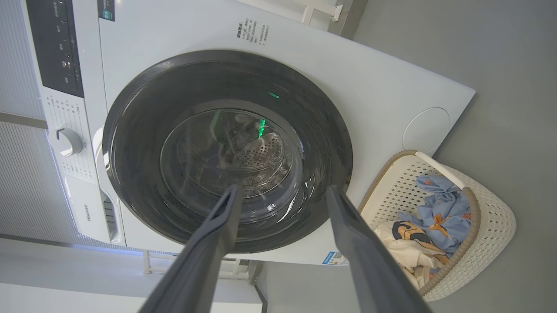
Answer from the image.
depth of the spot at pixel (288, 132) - 400 mm
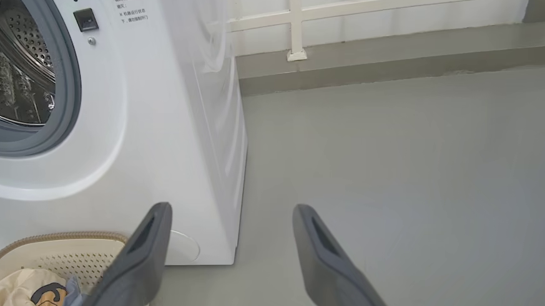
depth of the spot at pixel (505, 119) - 859 mm
